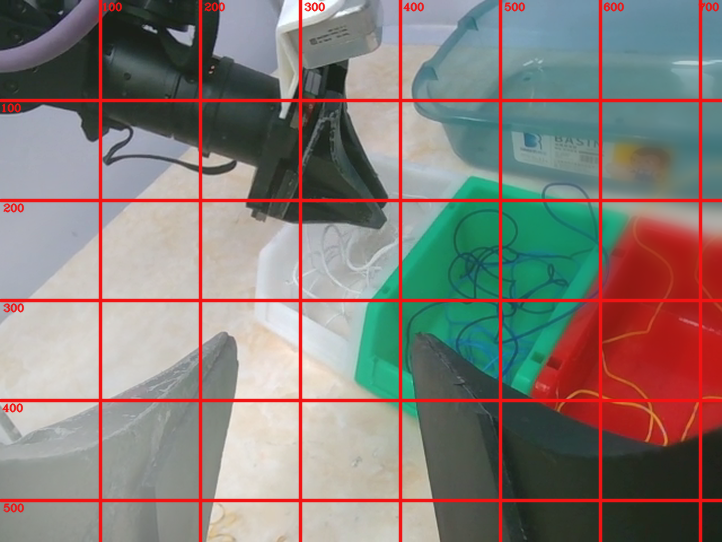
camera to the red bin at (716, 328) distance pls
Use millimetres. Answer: 335
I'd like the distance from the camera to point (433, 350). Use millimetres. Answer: 125
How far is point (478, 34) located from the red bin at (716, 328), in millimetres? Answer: 394
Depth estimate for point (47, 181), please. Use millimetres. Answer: 637
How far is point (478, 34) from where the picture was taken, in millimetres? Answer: 559
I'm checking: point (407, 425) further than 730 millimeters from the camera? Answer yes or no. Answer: No.
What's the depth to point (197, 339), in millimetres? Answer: 480
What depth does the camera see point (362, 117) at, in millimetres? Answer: 643
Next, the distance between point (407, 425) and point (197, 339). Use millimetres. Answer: 234
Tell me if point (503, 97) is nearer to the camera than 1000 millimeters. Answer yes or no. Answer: Yes.
